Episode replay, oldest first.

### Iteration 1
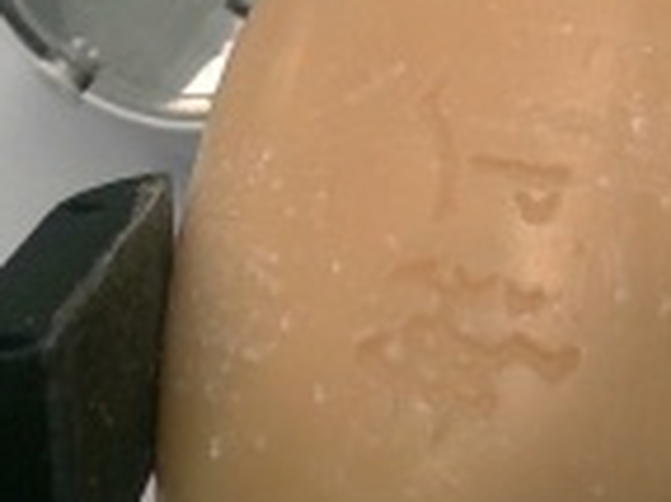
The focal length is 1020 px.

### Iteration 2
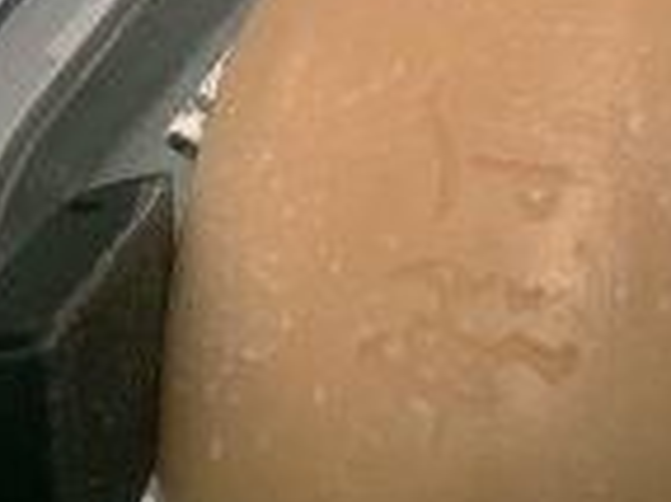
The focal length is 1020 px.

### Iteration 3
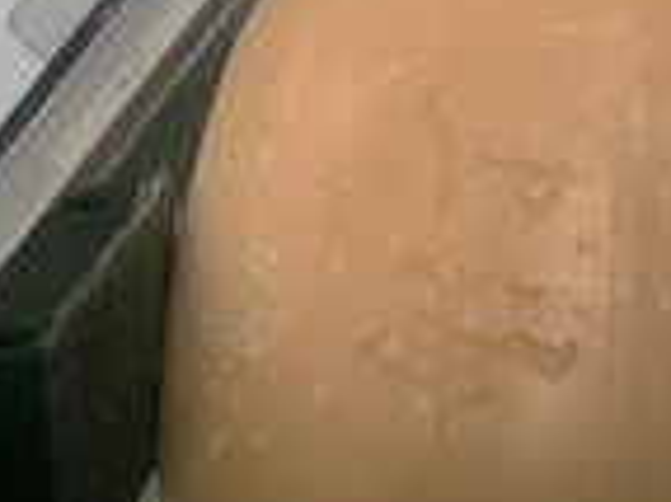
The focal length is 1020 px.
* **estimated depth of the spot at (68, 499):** 77mm
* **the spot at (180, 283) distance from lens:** 94mm
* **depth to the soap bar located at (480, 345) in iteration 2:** 78mm
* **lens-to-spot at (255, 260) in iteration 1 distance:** 87mm
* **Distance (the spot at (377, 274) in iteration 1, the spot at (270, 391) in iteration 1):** 13mm
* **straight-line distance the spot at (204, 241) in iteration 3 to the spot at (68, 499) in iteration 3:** 26mm
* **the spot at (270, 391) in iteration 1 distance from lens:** 83mm
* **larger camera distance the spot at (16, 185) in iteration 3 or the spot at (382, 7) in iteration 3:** The spot at (16, 185) in iteration 3
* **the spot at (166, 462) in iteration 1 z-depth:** 90mm
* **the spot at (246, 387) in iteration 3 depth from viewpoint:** 84mm
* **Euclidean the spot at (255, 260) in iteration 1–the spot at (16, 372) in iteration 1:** 22mm
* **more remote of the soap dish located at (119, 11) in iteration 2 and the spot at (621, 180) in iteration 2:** The soap dish located at (119, 11) in iteration 2
